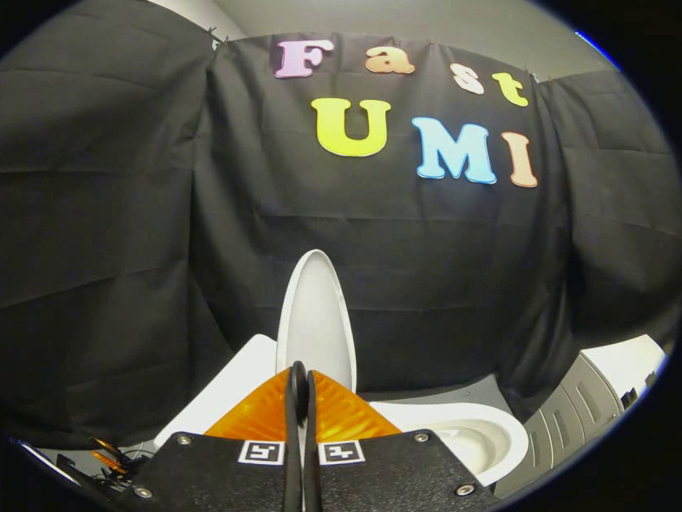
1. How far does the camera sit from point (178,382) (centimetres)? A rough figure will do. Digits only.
79
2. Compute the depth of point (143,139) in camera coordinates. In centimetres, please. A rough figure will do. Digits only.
64
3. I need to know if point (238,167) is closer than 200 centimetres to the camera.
yes
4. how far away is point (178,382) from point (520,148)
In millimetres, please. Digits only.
1971
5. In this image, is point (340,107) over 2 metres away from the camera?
no
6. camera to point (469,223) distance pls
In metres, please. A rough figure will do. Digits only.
1.05
